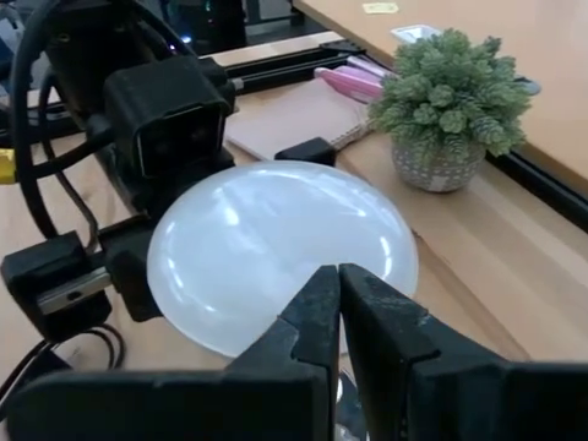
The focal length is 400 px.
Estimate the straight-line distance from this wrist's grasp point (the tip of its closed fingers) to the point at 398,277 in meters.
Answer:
0.03

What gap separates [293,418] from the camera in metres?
0.04

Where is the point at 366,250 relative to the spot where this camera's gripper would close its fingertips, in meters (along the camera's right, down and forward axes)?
(0.013, -0.008, 0.029)

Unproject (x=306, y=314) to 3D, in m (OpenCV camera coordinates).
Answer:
(0.002, 0.018, 0.076)

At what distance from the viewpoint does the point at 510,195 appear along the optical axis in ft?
1.35

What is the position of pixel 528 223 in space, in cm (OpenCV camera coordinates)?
(22.6, 0.3, 38.0)

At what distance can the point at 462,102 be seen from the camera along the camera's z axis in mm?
346

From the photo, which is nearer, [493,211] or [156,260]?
[156,260]

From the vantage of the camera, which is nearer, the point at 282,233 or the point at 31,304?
the point at 282,233

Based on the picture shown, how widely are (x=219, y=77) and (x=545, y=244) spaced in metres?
0.33

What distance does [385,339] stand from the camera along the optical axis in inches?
2.82

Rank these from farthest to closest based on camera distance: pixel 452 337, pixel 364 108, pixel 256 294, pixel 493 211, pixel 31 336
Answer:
1. pixel 364 108
2. pixel 493 211
3. pixel 31 336
4. pixel 256 294
5. pixel 452 337

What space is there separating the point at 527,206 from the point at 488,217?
1.81 inches

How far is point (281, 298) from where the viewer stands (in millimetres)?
126

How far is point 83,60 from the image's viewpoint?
0.697 feet

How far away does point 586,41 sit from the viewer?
0.73 m

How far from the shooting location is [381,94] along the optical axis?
402mm

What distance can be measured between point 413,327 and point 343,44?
2.245 ft

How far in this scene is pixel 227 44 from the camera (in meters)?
2.44

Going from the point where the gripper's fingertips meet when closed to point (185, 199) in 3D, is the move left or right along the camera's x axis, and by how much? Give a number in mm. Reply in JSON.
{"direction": "left", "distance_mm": 53}

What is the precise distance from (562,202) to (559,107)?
0.801 feet

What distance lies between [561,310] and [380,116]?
23.0 cm

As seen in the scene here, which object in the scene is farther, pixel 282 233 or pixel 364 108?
pixel 364 108

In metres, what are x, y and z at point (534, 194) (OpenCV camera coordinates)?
(0.250, -0.027, 0.409)

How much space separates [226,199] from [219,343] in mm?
52

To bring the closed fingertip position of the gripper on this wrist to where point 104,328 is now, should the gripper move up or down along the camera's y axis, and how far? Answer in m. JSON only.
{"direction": "down", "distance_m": 0.067}

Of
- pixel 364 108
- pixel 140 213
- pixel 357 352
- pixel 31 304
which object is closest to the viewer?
pixel 357 352
